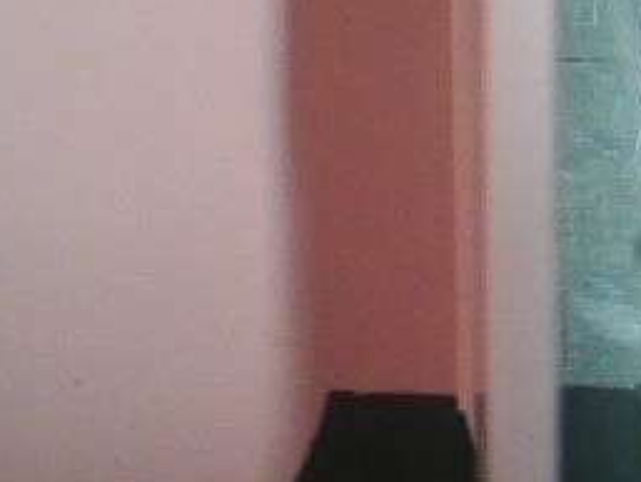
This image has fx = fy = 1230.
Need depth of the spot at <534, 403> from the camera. Roughly 8.8 centimeters from the viewpoint.
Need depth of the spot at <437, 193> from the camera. Roughly 19.7 centimeters from the viewpoint.
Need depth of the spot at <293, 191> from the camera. Roughly 18.9 centimeters from the viewpoint.
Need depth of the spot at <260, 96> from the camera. Roughly 18.8 centimeters from the viewpoint.
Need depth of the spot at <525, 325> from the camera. Roughly 9.0 centimeters from the viewpoint.
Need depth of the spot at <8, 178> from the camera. Roughly 18.6 centimeters from the viewpoint.
